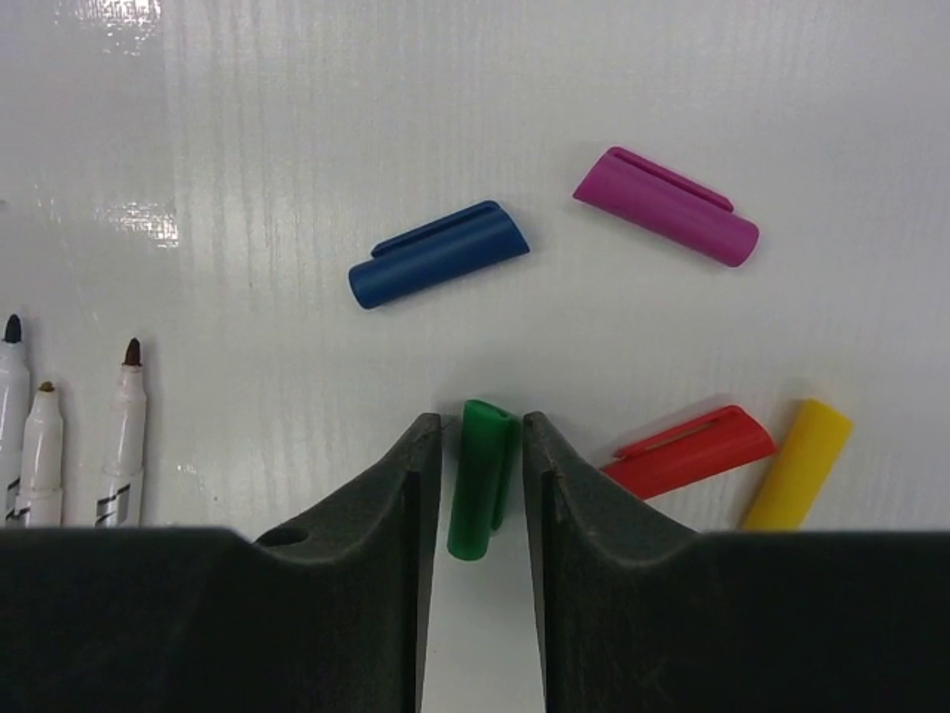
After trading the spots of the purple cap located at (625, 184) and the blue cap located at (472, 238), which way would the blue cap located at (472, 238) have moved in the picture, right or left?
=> right
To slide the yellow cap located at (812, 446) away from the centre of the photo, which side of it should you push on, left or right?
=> left
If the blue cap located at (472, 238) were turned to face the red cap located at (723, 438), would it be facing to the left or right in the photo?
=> right
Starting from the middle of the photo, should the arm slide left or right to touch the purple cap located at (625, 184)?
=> right
